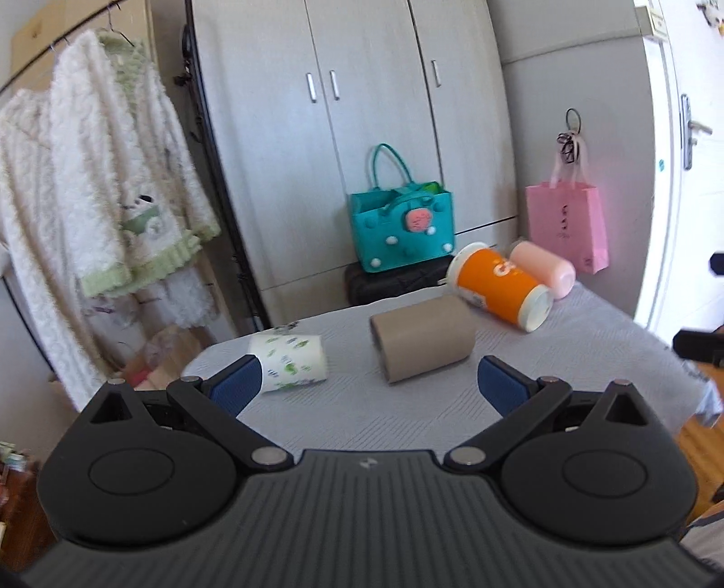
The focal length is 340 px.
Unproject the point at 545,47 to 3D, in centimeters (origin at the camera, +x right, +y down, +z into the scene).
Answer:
(60.0, -77.4, 80.7)

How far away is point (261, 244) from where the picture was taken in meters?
1.038

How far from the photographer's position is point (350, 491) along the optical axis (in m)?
0.049

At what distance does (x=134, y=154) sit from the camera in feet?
1.885

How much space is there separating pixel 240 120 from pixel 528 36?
1018mm

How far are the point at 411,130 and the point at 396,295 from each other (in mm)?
548

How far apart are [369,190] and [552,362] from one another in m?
0.855

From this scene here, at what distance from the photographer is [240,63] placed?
2.643ft

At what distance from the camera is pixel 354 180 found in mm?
1048

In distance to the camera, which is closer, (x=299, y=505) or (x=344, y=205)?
(x=299, y=505)

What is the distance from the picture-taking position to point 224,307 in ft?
3.911

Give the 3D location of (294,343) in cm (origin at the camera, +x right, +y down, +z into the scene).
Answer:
(-7.9, 7.0, 36.4)

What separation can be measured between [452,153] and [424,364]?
96.7 centimetres

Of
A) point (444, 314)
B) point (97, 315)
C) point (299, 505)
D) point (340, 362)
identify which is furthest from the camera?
point (97, 315)

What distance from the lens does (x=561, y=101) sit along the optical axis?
2.803 ft

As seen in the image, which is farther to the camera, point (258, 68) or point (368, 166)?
point (368, 166)

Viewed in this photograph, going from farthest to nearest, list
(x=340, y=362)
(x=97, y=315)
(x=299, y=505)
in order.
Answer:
(x=97, y=315)
(x=340, y=362)
(x=299, y=505)

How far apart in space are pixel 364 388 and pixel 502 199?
1.133m

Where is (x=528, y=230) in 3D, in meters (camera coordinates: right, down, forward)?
(0.647, -0.195, 1.221)

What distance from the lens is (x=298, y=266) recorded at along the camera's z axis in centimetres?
110.0

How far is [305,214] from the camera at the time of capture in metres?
1.045

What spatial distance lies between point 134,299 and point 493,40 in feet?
5.564

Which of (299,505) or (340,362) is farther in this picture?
(340,362)
